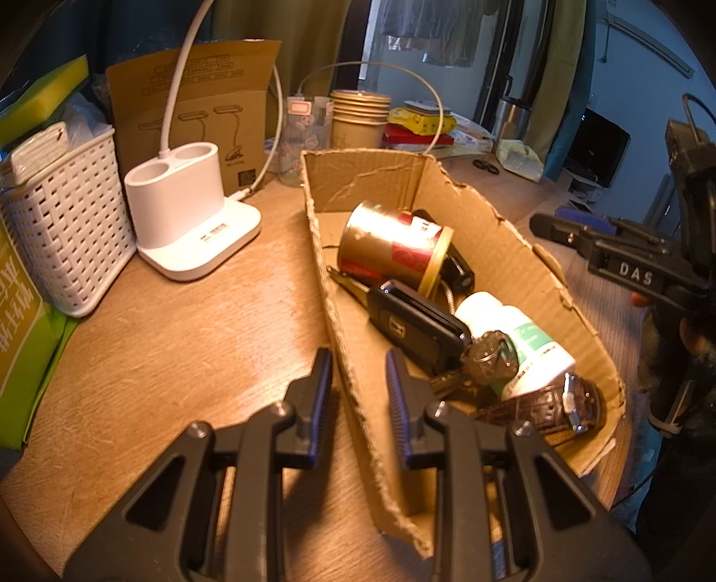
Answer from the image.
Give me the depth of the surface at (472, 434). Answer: The depth is 65 millimetres.
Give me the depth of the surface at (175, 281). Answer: The depth is 176 millimetres.
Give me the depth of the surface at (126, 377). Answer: The depth is 118 millimetres.
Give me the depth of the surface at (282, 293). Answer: The depth is 184 millimetres.
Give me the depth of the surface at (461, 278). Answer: The depth is 178 millimetres.
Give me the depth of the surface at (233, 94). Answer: The depth is 191 millimetres.
